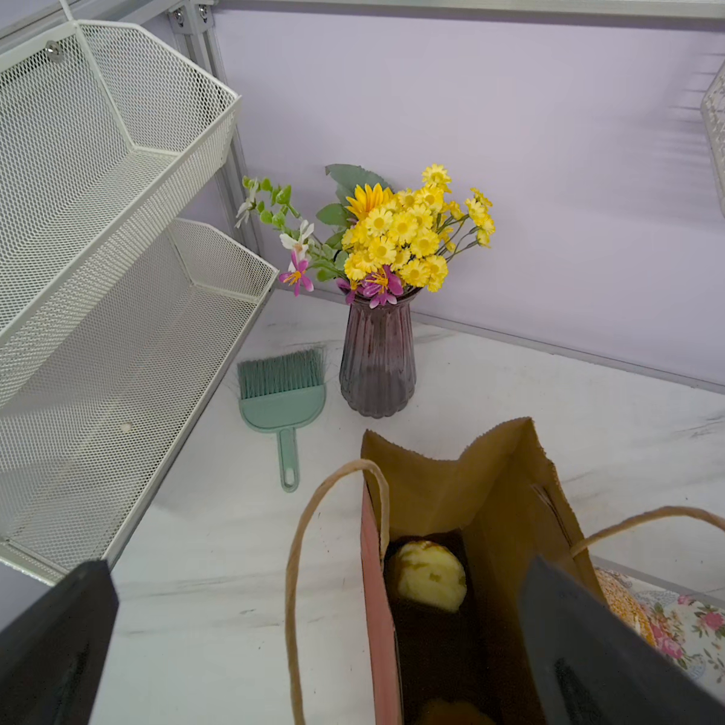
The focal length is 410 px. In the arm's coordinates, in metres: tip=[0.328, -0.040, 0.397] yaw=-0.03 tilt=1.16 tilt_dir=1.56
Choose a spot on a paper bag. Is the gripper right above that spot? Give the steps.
Paper bag: pixel (493, 494)
Spot straight below the gripper: (355, 682)
Offset right in the picture ≈ 0.109 m
Offset up in the picture ≈ 0.097 m
Picture right, in the arm's axes = (cos(yaw), sin(yaw)) = (cos(-0.03), sin(-0.03)) = (1.000, -0.030)
Picture up, in the arm's axes = (-sin(yaw), cos(yaw)) = (0.030, 1.000)
Move = offset right × picture right + offset up × picture up = 0.109 × (1.000, -0.030) + 0.097 × (0.030, 1.000) = (0.112, 0.094) m
New position = tip + move = (0.328, -0.040) + (0.112, 0.094) = (0.440, 0.054) m
Length of the move = √(0.112² + 0.094²) = 0.146 m
Lined up (within 0.02 m)? 0.146 ≥ 0.02, so no
